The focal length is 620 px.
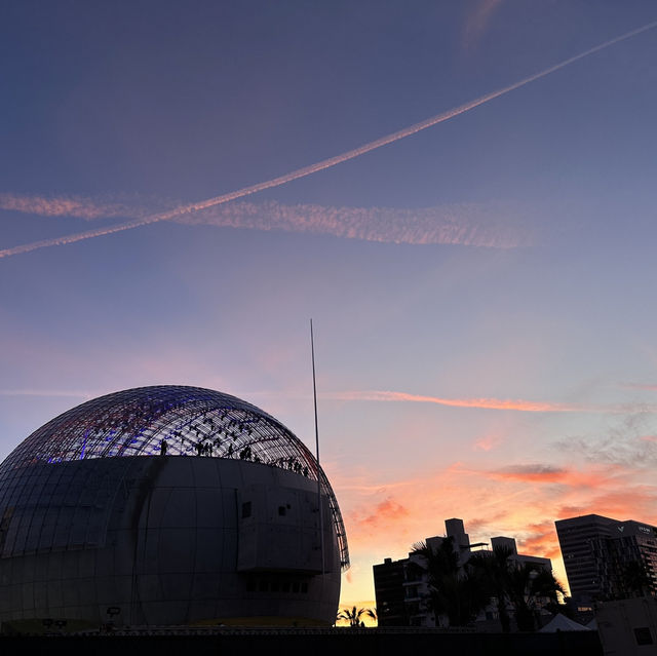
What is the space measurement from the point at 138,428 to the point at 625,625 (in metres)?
37.1

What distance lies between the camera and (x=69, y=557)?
4378 cm

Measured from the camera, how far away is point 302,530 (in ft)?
153

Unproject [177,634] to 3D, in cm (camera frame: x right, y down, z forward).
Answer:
(-739, 1497, 3005)

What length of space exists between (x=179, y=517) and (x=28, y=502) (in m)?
11.9

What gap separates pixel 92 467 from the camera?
47.2m

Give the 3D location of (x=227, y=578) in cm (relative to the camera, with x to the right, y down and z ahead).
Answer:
(-730, 1809, 4447)

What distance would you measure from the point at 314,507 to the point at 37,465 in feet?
73.4

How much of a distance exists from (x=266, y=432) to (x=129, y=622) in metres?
19.2

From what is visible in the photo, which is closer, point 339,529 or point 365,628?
point 365,628

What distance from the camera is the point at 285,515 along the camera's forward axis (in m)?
46.0

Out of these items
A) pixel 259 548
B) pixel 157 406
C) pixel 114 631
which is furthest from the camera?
pixel 157 406

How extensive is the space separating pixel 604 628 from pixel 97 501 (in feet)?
115

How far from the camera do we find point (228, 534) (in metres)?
45.6

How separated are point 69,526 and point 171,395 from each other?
1457 cm

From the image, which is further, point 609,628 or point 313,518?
point 313,518

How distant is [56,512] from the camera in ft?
148

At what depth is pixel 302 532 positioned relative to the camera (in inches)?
1829

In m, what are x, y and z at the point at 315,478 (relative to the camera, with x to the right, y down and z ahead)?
(-1.21, 14.18, 57.88)

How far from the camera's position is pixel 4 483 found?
163 feet

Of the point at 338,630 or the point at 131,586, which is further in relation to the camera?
the point at 131,586

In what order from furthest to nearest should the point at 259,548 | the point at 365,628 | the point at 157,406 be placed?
the point at 157,406
the point at 259,548
the point at 365,628

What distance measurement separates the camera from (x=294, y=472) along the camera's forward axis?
5481 centimetres
